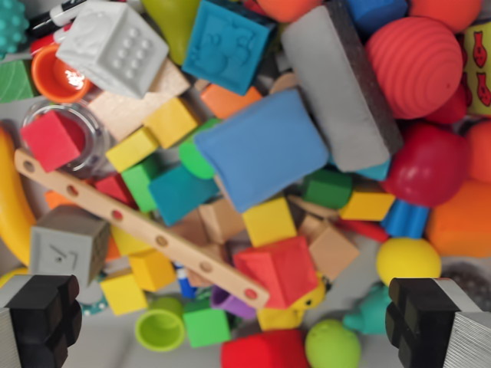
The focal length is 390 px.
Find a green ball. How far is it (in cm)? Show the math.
Pixel: (332, 343)
Edge pixels: (304, 343), (360, 343)
Apparent span = 360 − 304 = 56 px
Physical span ≈ 6.1 cm
Distance = focal length × physical span / apparent span = 390 × 6.1 / 56 = 42.5 cm
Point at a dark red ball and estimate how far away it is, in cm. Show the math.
Pixel: (430, 165)
Edge pixels: (414, 204), (447, 131)
Apparent span = √((447 − 414)² + (204 − 131)²) = 80 px
Physical span ≈ 7.1 cm
Distance = focal length × physical span / apparent span = 390 × 7.1 / 80 = 34.6 cm
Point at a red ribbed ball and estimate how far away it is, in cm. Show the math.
Pixel: (414, 65)
Edge pixels: (399, 19), (438, 109)
Apparent span = √((438 − 399)² + (109 − 19)²) = 98 px
Physical span ≈ 7.8 cm
Distance = focal length × physical span / apparent span = 390 × 7.8 / 98 = 31.0 cm
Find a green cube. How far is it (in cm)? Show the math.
Pixel: (205, 326)
Edge pixels: (201, 298), (211, 344)
Apparent span = √((211 − 201)² + (344 − 298)²) = 47 px
Physical span ≈ 5.4 cm
Distance = focal length × physical span / apparent span = 390 × 5.4 / 47 = 44.8 cm
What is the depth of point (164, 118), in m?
0.363
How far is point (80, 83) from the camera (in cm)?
38.3
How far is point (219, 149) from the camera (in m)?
0.333
